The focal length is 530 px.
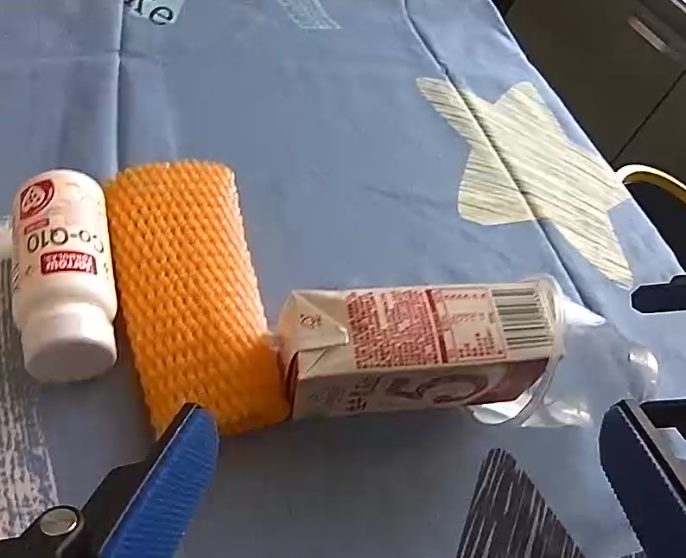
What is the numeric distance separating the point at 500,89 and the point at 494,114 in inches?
1.97

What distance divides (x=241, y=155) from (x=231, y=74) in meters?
0.08

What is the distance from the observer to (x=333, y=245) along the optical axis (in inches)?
11.45

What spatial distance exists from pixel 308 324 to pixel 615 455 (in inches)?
4.91

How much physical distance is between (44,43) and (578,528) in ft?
1.48

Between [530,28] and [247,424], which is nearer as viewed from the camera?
[247,424]

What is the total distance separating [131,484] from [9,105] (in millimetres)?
299

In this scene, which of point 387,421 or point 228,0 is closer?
point 387,421

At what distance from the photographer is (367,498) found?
0.22m

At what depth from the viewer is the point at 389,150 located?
34.9 centimetres

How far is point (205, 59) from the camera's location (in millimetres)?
353

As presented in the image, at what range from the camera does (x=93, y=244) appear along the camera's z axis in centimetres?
20.6

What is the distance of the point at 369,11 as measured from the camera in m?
0.45

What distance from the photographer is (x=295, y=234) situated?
287mm

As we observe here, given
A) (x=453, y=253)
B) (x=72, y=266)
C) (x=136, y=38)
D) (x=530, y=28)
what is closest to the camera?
(x=72, y=266)

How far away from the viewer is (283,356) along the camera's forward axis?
8.27 inches

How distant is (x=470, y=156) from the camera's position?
371 mm

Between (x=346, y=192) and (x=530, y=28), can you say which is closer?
(x=346, y=192)

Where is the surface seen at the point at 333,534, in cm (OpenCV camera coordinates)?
(-0.6, 10.5, 20.3)

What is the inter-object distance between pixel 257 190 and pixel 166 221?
7.2 centimetres

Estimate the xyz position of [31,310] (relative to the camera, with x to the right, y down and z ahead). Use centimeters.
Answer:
(-12.2, 1.2, 18.3)

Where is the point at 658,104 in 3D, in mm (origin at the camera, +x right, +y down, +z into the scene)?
(567, -321, 808)

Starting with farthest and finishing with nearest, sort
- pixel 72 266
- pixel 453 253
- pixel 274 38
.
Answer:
pixel 274 38 → pixel 453 253 → pixel 72 266
